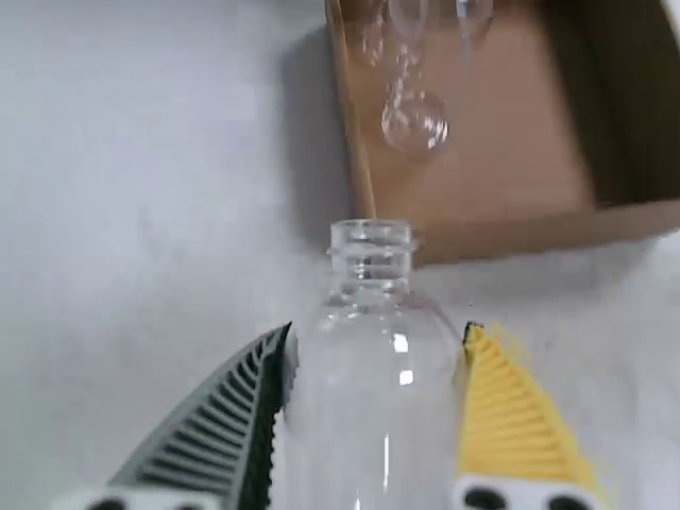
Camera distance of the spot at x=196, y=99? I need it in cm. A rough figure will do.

That's 27 cm.

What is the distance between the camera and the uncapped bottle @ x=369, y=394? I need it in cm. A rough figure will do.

About 10 cm.

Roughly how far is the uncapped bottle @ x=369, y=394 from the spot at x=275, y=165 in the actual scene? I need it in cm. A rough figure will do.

Roughly 17 cm in a straight line.

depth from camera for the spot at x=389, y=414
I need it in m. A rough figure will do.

The spot at x=389, y=414 sits about 0.10 m away.

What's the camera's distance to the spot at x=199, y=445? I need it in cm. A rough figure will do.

Close to 8 cm.

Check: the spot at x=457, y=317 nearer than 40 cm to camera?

Yes

